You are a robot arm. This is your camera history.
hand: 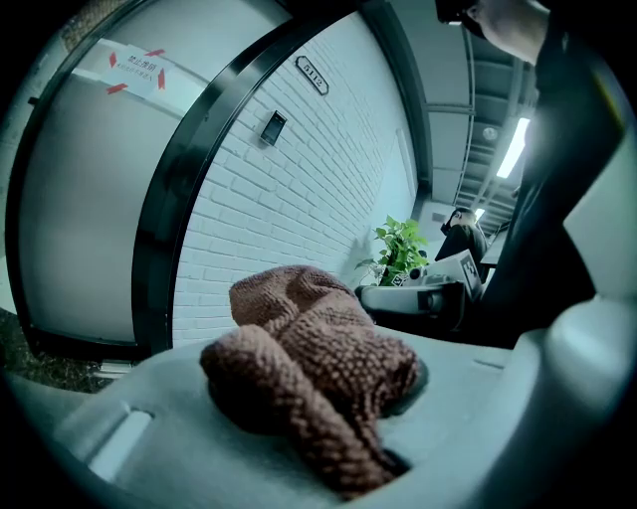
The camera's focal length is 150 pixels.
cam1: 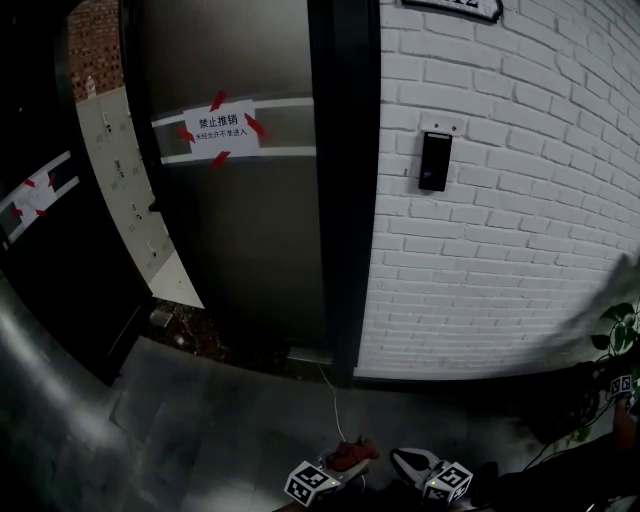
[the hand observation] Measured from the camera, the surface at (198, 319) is 523 mm away.
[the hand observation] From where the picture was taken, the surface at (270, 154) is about 559 mm away.
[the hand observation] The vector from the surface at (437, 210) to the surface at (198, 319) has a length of 4105 mm.
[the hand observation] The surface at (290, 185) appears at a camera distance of 689 mm.
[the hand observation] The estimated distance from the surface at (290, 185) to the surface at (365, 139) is 838 mm.
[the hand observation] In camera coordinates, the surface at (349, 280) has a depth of 1552 mm.
